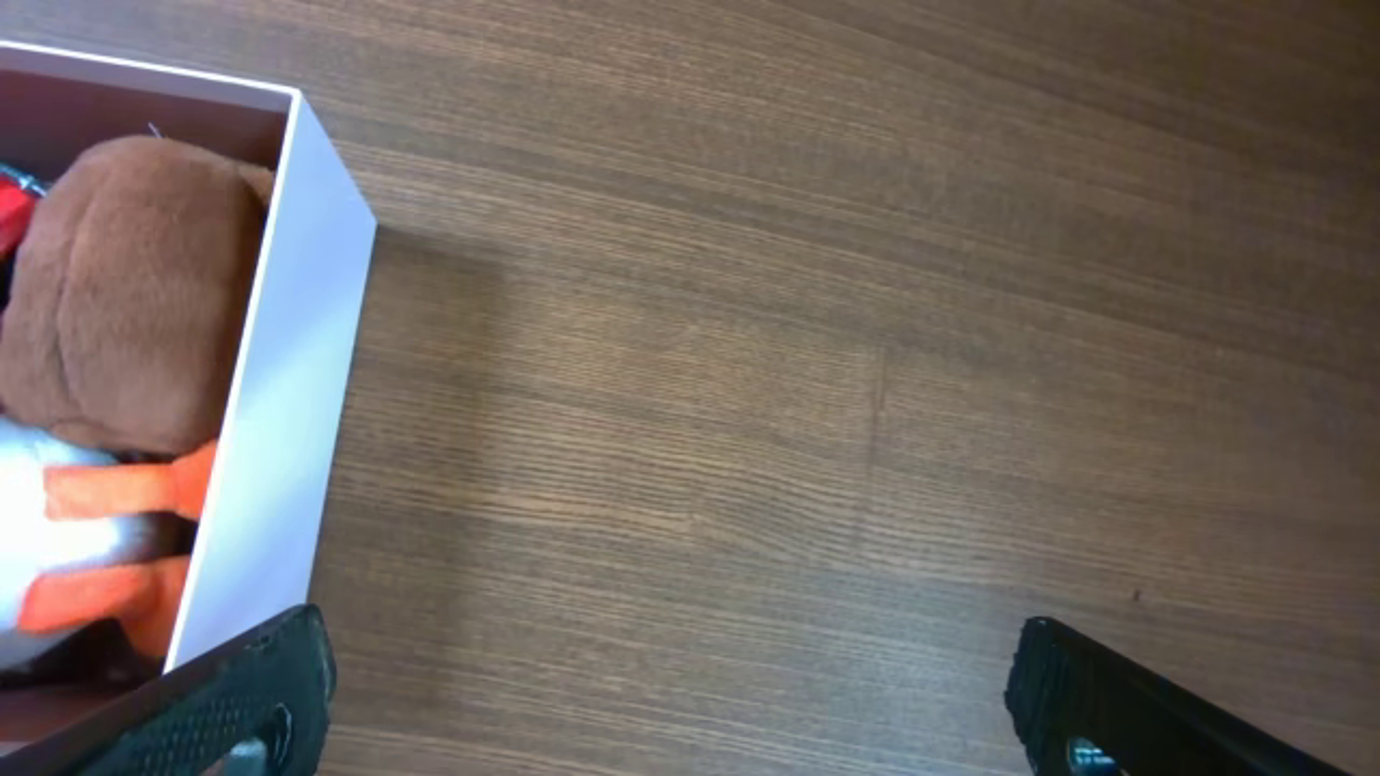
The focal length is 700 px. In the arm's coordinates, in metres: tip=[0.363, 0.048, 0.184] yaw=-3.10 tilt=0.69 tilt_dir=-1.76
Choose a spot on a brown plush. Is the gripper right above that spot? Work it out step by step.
Brown plush: at (121, 322)
Spot straight below the gripper: (595, 586)
Error right in the picture ≈ -0.142 m
Error up in the picture ≈ 0.076 m
Picture right, in the arm's axes = (cos(yaw), sin(yaw)) = (cos(-3.10), sin(-3.10)) = (-0.999, -0.042)
Picture up, in the arm's axes = (-sin(yaw), cos(yaw)) = (0.042, -0.999)
Move = error right × picture right + error up × picture up = -0.142 × (-0.999, -0.042) + 0.076 × (0.042, -0.999) = (0.145, -0.070) m
Target = tip + move = (0.363, 0.048) + (0.145, -0.070) = (0.508, -0.022) m
Length of the move = √(0.145² + (-0.070)²) = 0.161 m
Lined up (within 0.02 m)? 0.161 ≥ 0.02, so no
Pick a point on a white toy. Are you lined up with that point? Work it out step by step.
White toy: at (46, 546)
Spot straight below the gripper: (595, 586)
Error right in the picture ≈ -0.162 m
Error up in the picture ≈ 0.014 m
Picture right, in the arm's axes = (cos(yaw), sin(yaw)) = (cos(-3.10), sin(-3.10)) = (-0.999, -0.042)
Picture up, in the arm's axes = (-sin(yaw), cos(yaw)) = (0.042, -0.999)
Move = error right × picture right + error up × picture up = -0.162 × (-0.999, -0.042) + 0.014 × (0.042, -0.999) = (0.162, -0.007) m
Target = tip + move = (0.363, 0.048) + (0.162, -0.007) = (0.525, 0.041) m
Length of the move = √(0.162² + (-0.007)²) = 0.162 m
Lined up (within 0.02 m)? 0.162 ≥ 0.02, so no
